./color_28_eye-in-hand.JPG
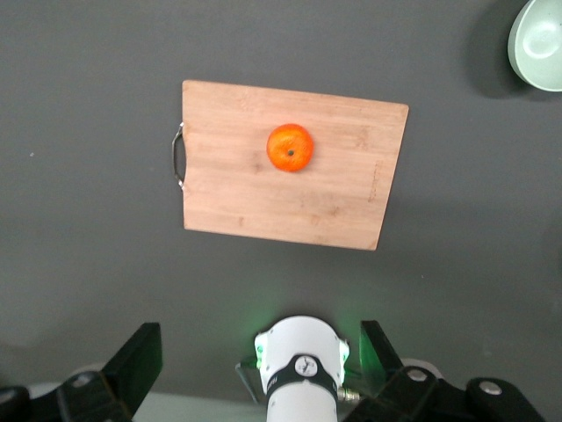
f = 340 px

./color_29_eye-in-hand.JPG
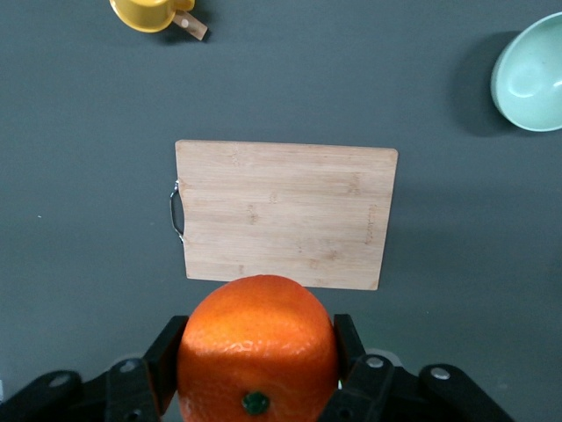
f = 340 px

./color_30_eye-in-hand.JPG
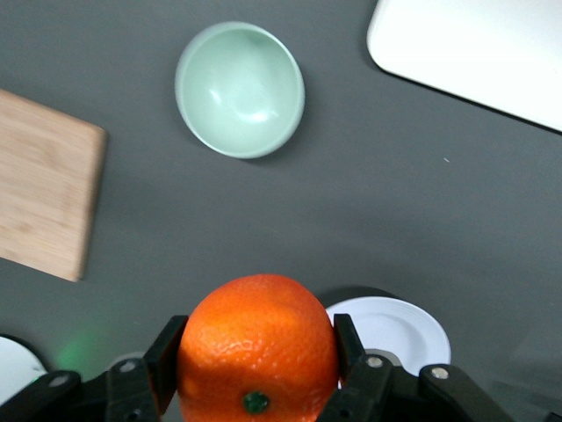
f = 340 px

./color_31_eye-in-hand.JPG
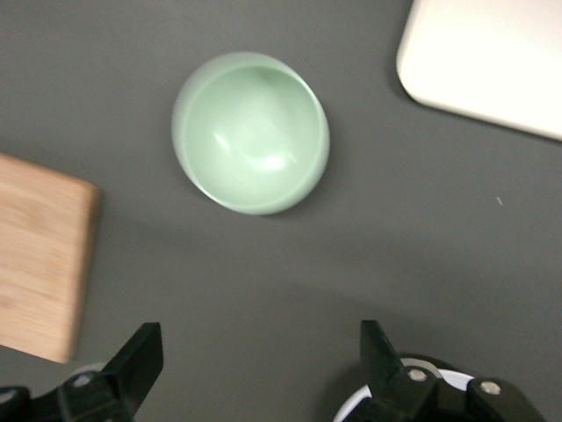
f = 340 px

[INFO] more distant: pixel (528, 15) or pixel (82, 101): pixel (82, 101)
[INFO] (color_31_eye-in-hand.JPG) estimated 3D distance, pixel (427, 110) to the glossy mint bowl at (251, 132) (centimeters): 17.8
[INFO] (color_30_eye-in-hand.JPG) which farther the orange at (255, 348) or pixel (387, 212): pixel (387, 212)
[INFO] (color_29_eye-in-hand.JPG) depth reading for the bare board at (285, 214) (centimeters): 53.7
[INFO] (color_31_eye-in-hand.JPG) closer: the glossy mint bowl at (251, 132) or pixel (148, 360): pixel (148, 360)
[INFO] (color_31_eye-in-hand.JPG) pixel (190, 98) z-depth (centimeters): 30.5
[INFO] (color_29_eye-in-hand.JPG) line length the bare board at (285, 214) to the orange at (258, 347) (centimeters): 42.0
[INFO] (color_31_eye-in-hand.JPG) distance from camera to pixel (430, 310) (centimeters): 38.7
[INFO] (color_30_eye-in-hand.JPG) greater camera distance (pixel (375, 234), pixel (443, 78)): pixel (375, 234)
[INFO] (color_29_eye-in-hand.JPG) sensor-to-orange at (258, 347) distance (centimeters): 12.0
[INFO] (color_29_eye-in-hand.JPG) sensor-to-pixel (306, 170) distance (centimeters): 51.0
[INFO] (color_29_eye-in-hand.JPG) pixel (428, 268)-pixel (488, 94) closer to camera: pixel (488, 94)
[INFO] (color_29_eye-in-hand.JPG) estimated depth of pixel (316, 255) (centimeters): 56.0
